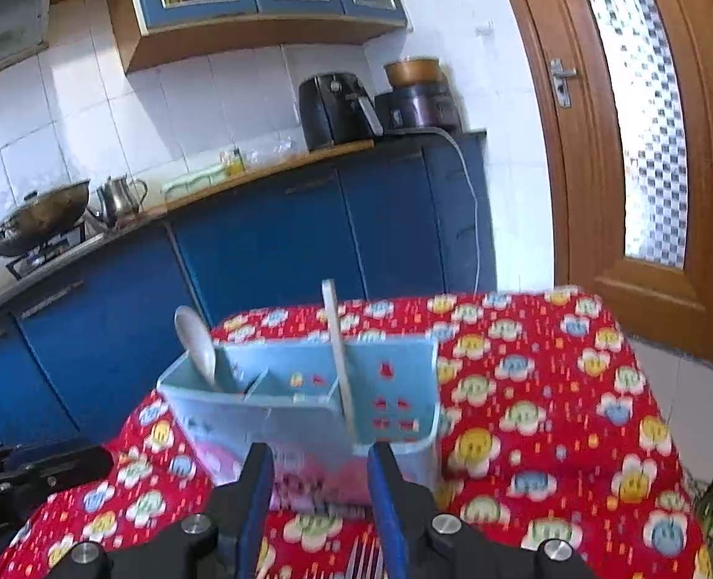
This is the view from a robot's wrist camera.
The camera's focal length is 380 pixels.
Query: How much farther from the viewer is the point at <351, 91> than the point at <499, 295>?
1. 227 centimeters
2. 71 centimeters
3. 127 centimeters
Result: 2
Query: Please tell me the depth of the point at <91, 285> as seen from the camera.
1. 62 centimeters
2. 100 centimeters
Result: 1
Query: Give me the direct distance from the point at <91, 285> to the point at <351, 91>.
1. 102 centimeters
2. 62 centimeters
3. 167 centimeters
Result: 1
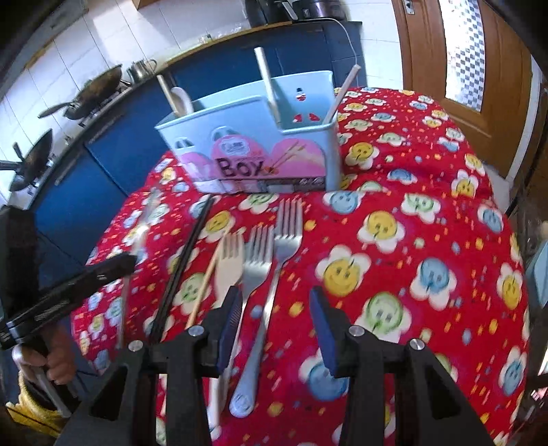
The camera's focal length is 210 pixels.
Query: How much farther from the viewer is the point at <126, 228> than the point at <436, 341>?
1. 19 centimeters
2. 11 centimeters
3. 6 centimeters
Result: 1
Query: Please tell me the depth of the point at <163, 382> as seen from the camera.
1. 8 centimeters
2. 13 centimeters
Result: 2
Query: Give me the direct distance from the point at <436, 341> to the point at <354, 83>.
1. 33 centimeters
2. 325 centimeters
3. 71 centimeters
4. 152 centimeters
Result: 4
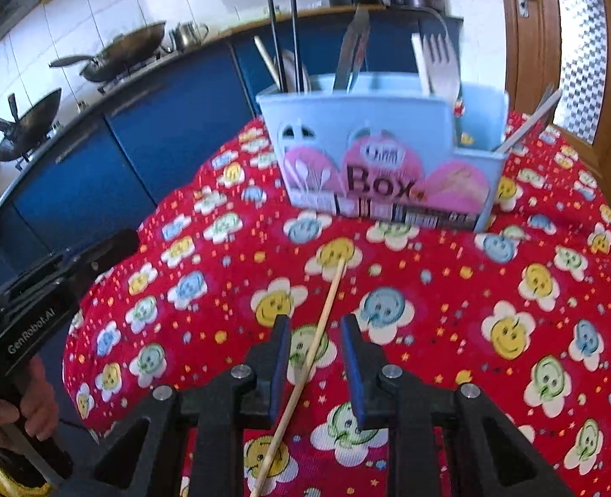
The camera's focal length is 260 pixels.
Query: Please tell me the depth of the point at <294, 237> as seen from the camera.
1. 22 centimeters
2. 74 centimeters
3. 41 centimeters
4. 136 centimeters
Result: 1
Query: Give me the direct distance from the point at <258, 436> to the point at <490, 156>.
1. 16 centimeters
2. 23 centimeters
Result: 2
